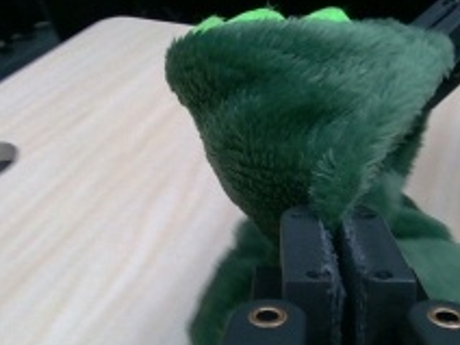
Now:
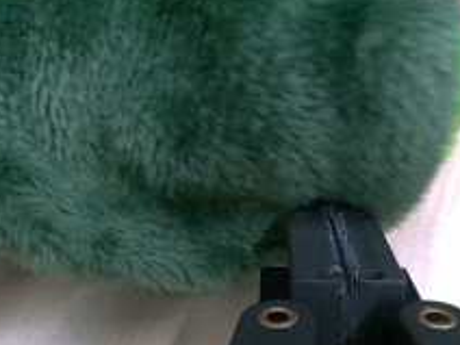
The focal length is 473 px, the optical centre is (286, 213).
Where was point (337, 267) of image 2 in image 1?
on the gripper
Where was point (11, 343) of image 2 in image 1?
out of view
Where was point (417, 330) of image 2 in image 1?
on the gripper
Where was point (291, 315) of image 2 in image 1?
on the gripper
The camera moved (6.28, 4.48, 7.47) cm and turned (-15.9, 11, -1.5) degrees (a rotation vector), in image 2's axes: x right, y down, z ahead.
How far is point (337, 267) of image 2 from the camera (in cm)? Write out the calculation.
Match in image 1: it moves with the camera, so can't triangulate
Estimated depth: about 8.0 cm
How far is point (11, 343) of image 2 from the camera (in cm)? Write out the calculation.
Match in image 1: out of view, so can't triangulate
Estimated depth: about 12.0 cm
